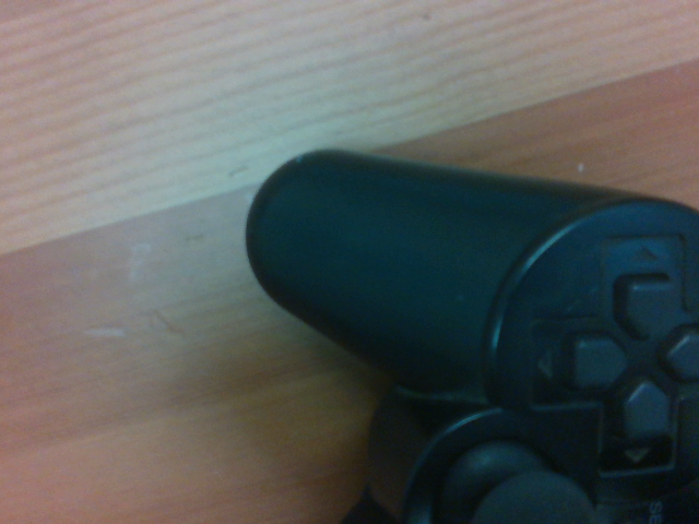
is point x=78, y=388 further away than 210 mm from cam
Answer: No
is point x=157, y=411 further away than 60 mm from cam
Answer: Yes
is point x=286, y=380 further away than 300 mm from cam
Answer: No
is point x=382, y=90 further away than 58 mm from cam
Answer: Yes
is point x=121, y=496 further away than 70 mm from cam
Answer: Yes
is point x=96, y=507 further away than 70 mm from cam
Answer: Yes
